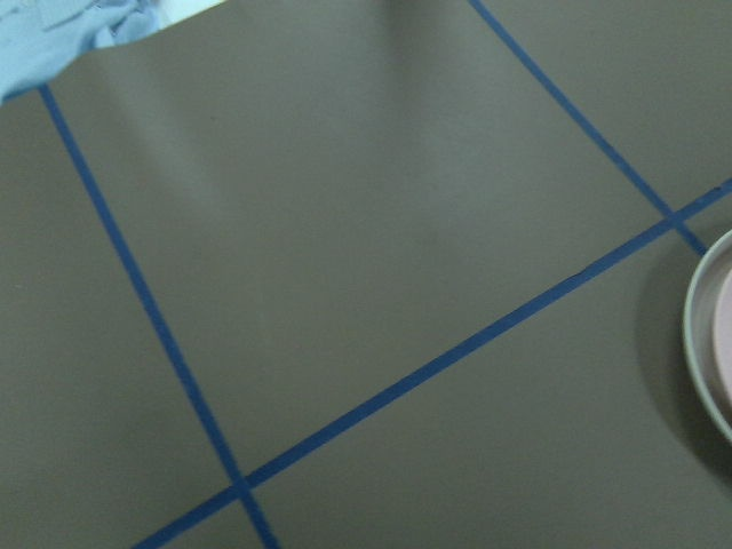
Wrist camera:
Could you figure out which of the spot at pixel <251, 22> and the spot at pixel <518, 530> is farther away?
The spot at pixel <251, 22>.

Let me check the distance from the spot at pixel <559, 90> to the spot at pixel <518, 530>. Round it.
37 centimetres.

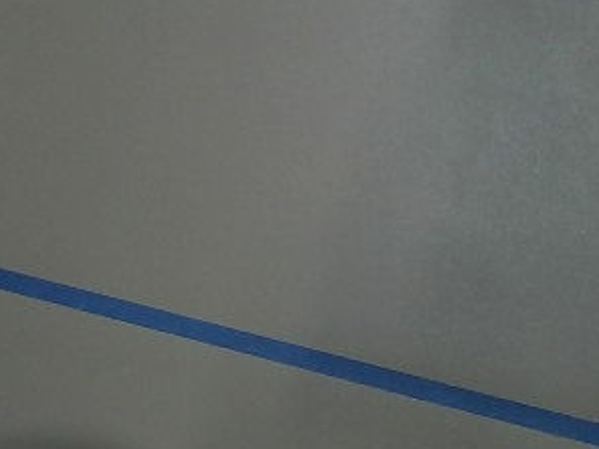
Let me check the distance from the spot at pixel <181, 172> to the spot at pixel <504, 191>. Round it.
16 centimetres.

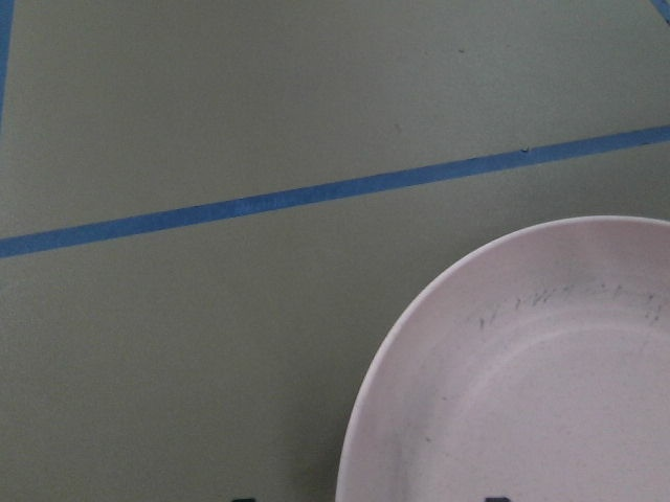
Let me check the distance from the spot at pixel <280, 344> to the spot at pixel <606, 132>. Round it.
20 centimetres.

